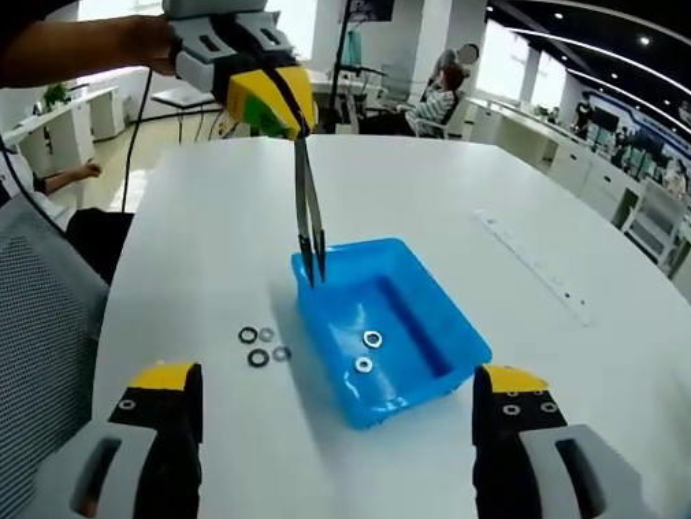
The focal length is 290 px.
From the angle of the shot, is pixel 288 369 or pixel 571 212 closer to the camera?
pixel 288 369

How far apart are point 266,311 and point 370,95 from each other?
230.9cm

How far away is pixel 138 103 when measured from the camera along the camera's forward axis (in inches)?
116.08

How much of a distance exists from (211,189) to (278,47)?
357 millimetres

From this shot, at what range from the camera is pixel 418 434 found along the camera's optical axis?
199 millimetres

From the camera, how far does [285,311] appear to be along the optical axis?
0.283 metres

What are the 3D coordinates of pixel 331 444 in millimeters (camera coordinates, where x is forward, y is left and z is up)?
(187, 10, -140)

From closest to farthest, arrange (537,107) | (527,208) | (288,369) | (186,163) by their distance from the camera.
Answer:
(288,369) < (186,163) < (527,208) < (537,107)

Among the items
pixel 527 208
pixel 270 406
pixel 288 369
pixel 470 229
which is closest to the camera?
pixel 270 406

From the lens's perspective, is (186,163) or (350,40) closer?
(186,163)

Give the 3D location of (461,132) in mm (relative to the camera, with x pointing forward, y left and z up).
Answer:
(3703, -1717, 1836)

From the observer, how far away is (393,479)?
16.8 cm

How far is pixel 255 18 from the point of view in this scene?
15.1 cm

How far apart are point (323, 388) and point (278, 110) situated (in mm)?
207

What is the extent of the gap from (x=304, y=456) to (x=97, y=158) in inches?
144.15

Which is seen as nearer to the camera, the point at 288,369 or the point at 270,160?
the point at 288,369

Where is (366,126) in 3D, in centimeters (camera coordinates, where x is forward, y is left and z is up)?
(221.4, -17.3, 109.4)

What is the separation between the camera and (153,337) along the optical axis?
228 millimetres

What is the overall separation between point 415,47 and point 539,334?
474.0cm

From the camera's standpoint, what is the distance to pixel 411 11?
10.268 feet

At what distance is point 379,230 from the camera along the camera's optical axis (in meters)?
0.416

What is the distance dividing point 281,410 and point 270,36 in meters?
0.279

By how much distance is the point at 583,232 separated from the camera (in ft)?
1.755
